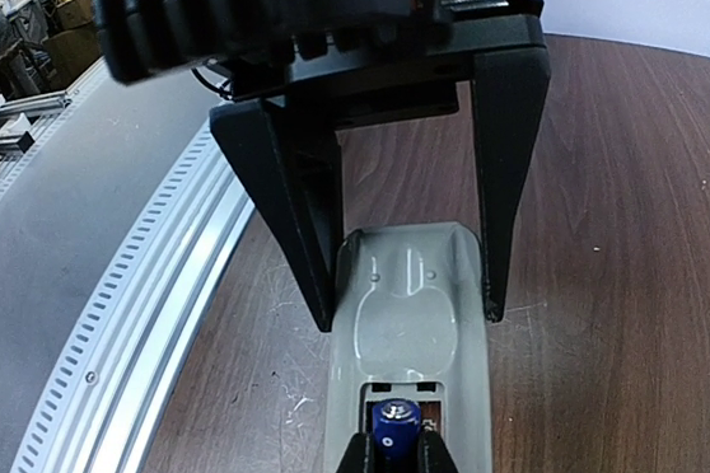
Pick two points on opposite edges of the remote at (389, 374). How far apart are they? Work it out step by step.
Real size ≈ 4.7 cm
Endpoints: (328, 374), (489, 374)
Apparent size = 489 - 328 = 161 px
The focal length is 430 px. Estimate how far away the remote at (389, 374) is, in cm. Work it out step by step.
Depth = focal length · real size / apparent size = 430 · 4.7 / 161 = 12.6 cm
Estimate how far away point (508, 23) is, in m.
0.10
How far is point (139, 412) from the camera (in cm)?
25.7
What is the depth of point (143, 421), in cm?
25.3
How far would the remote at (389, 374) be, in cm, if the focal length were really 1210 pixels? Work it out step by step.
Depth = focal length · real size / apparent size = 1210 · 4.7 / 161 = 35.3 cm
